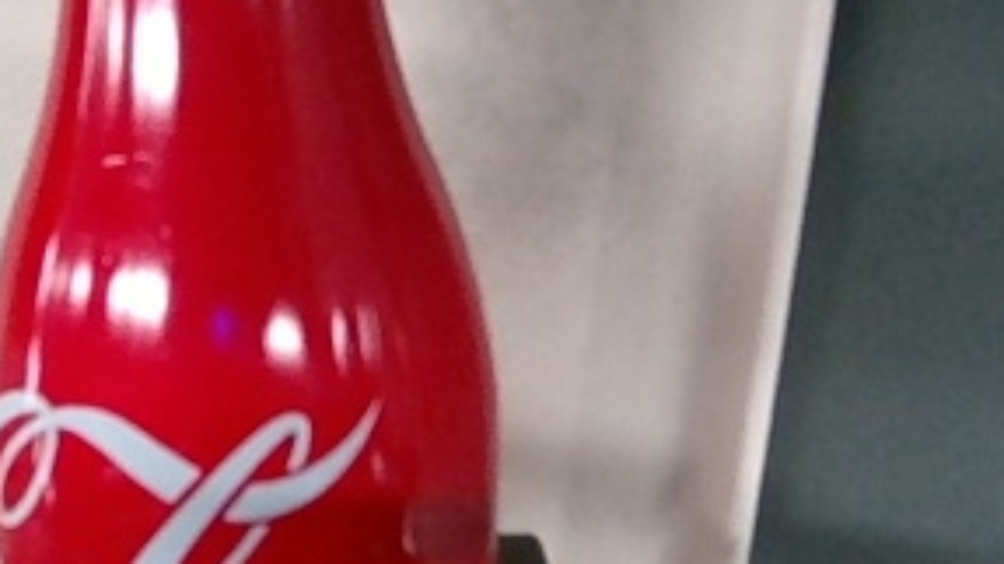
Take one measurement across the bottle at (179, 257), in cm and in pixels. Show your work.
Physical size ≈ 3.8 cm
Endpoints: (5, 257), (463, 257)
Size in the image = 463 - 5 = 458 px
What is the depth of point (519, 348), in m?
0.201
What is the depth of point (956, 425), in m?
0.192
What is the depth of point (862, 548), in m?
0.195
